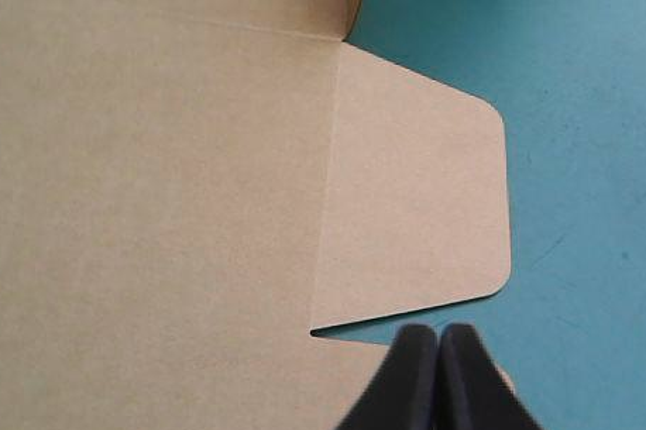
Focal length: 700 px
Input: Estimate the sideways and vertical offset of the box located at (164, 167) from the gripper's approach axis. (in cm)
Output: 13.6 centimetres left, 4.0 centimetres down
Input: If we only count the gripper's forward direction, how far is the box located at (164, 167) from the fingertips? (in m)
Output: About 0.232 metres
